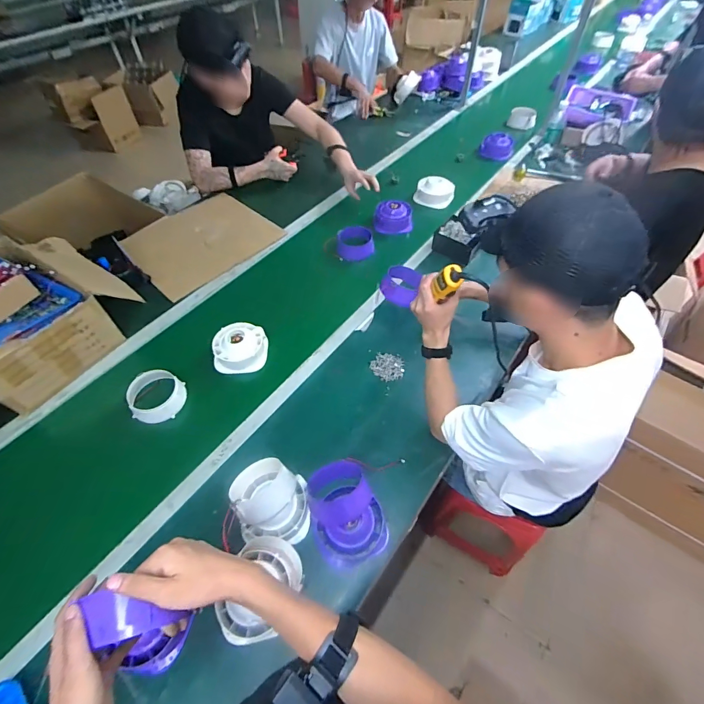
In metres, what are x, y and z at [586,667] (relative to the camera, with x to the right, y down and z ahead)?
(0.735, 0.989, 1.163)

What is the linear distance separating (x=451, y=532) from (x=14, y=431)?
1358 mm

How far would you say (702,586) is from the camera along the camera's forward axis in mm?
1263

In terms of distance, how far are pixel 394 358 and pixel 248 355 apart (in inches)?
14.88

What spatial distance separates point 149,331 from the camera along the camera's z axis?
3.477ft

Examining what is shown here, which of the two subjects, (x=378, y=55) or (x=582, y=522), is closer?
(x=582, y=522)

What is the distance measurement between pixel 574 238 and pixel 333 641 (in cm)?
55.7

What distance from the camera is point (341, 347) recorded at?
1.005 metres

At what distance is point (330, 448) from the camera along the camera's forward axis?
0.838 metres

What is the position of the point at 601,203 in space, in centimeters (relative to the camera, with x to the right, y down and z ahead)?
(31.3, -18.6, 46.6)

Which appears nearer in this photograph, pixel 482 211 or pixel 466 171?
pixel 482 211

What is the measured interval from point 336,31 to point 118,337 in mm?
1812

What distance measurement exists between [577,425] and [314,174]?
131.5 centimetres

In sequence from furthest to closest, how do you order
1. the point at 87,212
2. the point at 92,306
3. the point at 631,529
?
the point at 87,212
the point at 631,529
the point at 92,306

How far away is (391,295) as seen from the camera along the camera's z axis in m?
1.013

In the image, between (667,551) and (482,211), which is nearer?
(482,211)

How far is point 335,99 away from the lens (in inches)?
79.39

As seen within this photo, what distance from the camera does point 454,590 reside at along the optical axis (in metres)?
1.226

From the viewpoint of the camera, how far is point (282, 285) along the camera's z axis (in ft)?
3.948

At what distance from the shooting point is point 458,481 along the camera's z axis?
1074mm

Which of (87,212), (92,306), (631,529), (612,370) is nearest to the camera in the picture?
(612,370)

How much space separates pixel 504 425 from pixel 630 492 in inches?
45.63

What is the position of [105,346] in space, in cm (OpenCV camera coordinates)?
(-65.5, -1.4, 98.7)
